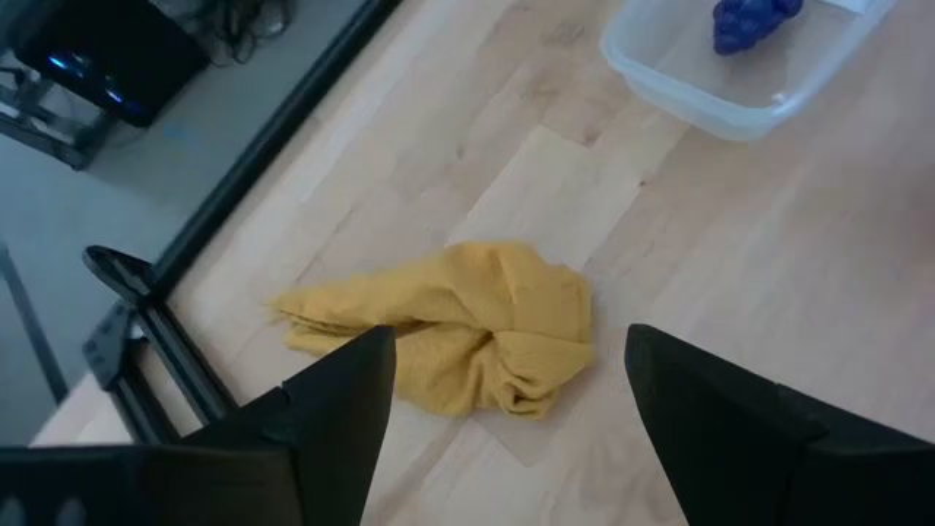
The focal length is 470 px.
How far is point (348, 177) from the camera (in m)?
0.403
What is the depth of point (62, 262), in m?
2.180
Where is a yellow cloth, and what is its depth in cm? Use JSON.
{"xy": [485, 307], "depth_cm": 25.4}
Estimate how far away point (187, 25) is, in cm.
236.4
